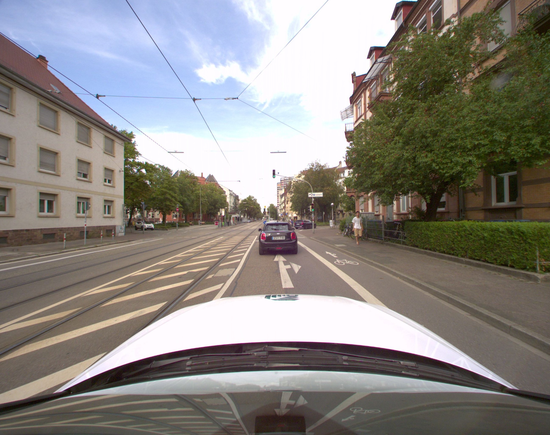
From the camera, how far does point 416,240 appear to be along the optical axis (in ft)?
27.0

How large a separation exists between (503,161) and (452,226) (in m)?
2.09

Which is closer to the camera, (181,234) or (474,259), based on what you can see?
(474,259)

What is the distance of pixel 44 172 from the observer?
46.2 ft

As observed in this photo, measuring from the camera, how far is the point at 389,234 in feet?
36.9

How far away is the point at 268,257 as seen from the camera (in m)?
8.23

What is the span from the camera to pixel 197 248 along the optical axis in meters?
11.6

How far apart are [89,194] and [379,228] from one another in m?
22.9

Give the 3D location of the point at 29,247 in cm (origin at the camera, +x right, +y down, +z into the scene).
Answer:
(-1535, 187, 1267)

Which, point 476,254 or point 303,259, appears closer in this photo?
point 476,254

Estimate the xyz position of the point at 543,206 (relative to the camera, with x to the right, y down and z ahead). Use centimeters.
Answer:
(1037, -37, 807)

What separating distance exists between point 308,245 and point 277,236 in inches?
151

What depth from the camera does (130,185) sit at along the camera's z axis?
28.3 m

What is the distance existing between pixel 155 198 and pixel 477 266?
51126 millimetres

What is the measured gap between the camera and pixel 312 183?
41.2 meters

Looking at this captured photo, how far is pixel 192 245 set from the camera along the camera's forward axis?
12.8 m

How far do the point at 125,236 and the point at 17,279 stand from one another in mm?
17367

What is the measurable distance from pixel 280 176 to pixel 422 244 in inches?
616

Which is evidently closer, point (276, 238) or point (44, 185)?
point (276, 238)

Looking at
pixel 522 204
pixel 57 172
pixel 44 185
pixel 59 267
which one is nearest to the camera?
pixel 59 267

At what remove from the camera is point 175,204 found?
137ft

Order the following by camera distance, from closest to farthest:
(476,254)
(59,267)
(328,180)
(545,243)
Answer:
(545,243), (476,254), (59,267), (328,180)

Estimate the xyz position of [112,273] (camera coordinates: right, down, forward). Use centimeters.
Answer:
(-502, 171, 621)
